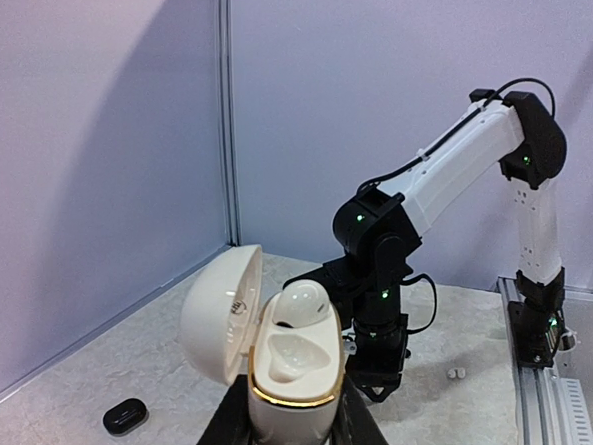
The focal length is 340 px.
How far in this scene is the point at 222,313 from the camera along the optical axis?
7.2 cm

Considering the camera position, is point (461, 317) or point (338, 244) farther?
point (338, 244)

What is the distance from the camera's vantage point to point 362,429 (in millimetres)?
66

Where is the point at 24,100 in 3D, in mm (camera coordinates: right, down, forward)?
(-426, -189, 390)

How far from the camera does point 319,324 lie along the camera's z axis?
0.088 m

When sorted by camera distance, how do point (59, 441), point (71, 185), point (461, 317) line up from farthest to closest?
point (461, 317)
point (71, 185)
point (59, 441)

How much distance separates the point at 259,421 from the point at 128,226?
669 mm

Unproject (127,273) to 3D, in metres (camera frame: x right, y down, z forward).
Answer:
(-0.357, 0.110, 0.654)

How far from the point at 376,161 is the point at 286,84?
0.954 ft

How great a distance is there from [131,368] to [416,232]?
0.476m

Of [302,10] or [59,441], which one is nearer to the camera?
[59,441]

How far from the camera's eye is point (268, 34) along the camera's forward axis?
76.7cm

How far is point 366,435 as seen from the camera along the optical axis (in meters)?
0.064

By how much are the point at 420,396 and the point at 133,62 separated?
2.559 feet

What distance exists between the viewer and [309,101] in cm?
78.5

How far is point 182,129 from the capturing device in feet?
2.469

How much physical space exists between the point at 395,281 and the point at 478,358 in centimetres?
31.0

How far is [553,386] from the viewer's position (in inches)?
15.36

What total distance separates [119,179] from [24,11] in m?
0.369

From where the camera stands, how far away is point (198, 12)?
0.714 metres

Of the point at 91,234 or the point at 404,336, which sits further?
the point at 91,234

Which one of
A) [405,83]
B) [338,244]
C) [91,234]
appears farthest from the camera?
[338,244]

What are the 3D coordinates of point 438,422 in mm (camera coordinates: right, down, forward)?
(192, 270, 378)
